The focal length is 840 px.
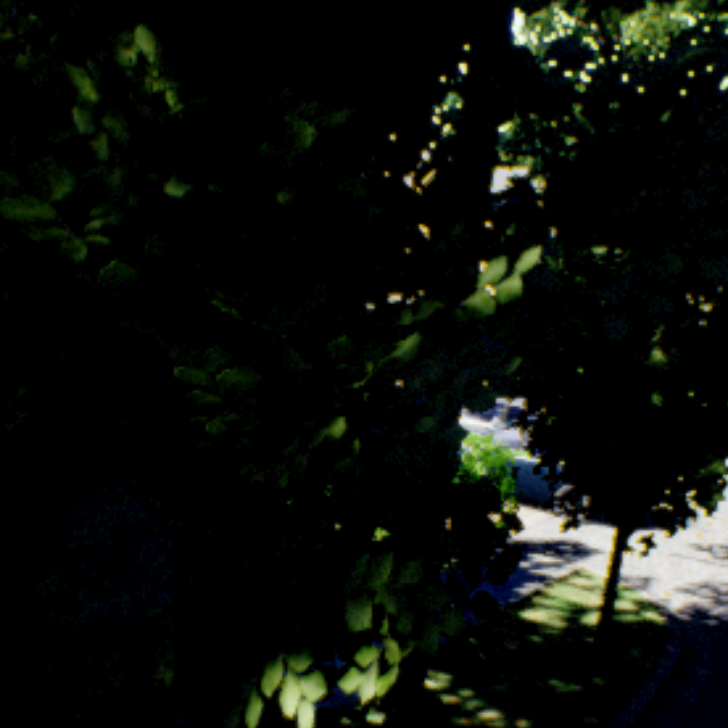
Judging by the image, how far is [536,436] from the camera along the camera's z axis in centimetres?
890

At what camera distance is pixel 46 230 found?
3.62 feet

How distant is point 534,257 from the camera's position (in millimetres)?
1480

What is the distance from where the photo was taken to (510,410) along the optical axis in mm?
20822

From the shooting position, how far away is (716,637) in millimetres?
10820

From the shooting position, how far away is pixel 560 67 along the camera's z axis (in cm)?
222

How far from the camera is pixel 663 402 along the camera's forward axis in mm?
8170

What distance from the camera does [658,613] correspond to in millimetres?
11235

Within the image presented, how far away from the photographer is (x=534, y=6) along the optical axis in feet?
6.71
